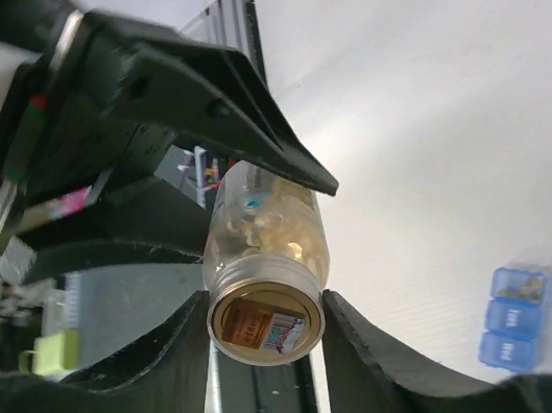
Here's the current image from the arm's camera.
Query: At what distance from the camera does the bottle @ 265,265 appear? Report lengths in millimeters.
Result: 131 mm, roughly.
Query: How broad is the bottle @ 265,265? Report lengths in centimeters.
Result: Maybe 4.8 cm.
